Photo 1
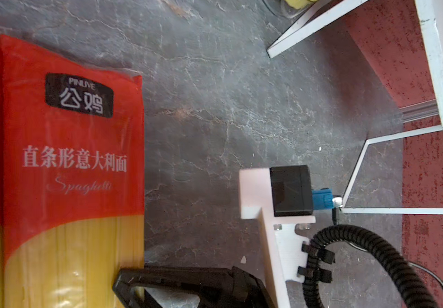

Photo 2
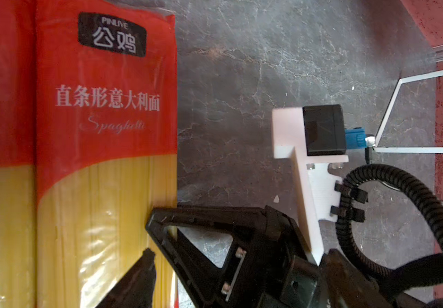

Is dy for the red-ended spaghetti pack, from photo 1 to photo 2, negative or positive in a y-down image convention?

negative

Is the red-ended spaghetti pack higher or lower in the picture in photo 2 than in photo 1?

higher

